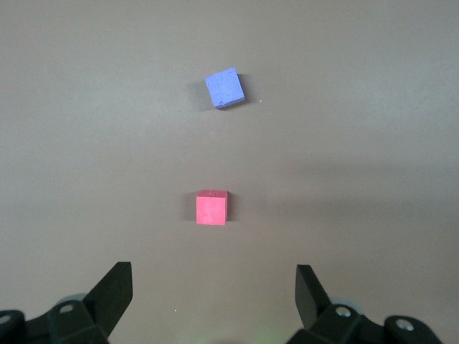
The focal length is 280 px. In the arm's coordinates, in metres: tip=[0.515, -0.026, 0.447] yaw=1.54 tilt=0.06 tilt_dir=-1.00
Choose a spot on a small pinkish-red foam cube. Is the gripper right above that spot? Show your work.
Small pinkish-red foam cube: pixel (211, 201)
Spot straight below the gripper: (236, 178)
Gap right in the image ~ -0.051 m
Gap up in the image ~ -0.038 m
Image right, in the arm's axes = (cos(yaw), sin(yaw)) = (cos(1.54), sin(1.54)) = (0.031, 1.000)
Image up, in the arm's axes = (-sin(yaw), cos(yaw)) = (-1.000, 0.031)
Move = gap right * image right + gap up * image up = -0.051 * (0.031, 1.000) + (-0.038) * (-1.000, 0.031) = (0.036, -0.052) m
New position = tip + move = (0.515, -0.026) + (0.036, -0.052) = (0.551, -0.078) m
Length of the move = sqrt(0.036**2 + (-0.052)**2) = 0.063 m
Lined up (within 0.02 m)? 0.063 >= 0.02, so no
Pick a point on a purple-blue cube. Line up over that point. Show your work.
Purple-blue cube: pixel (224, 85)
Spot straight below the gripper: (236, 178)
Gap right in the image ~ -0.019 m
Gap up in the image ~ 0.187 m
Image right, in the arm's axes = (cos(yaw), sin(yaw)) = (cos(1.54), sin(1.54)) = (0.031, 1.000)
Image up, in the arm's axes = (-sin(yaw), cos(yaw)) = (-1.000, 0.031)
Move = gap right * image right + gap up * image up = -0.019 * (0.031, 1.000) + 0.187 * (-1.000, 0.031) = (-0.188, -0.013) m
New position = tip + move = (0.515, -0.026) + (-0.188, -0.013) = (0.327, -0.039) m
Length of the move = sqrt((-0.188)**2 + (-0.013)**2) = 0.188 m
Already lined up (within 0.02 m)? 0.188 >= 0.02, so no
